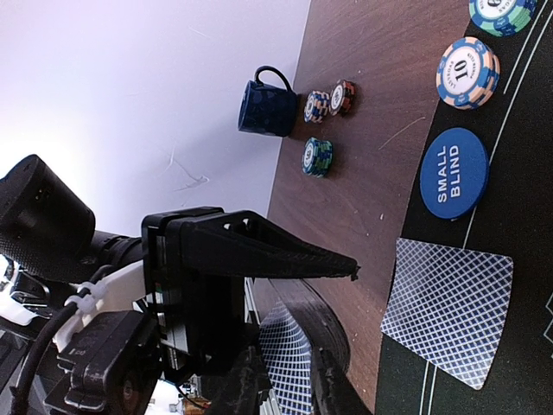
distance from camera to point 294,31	540 mm
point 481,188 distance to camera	114 mm
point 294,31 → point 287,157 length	290 mm
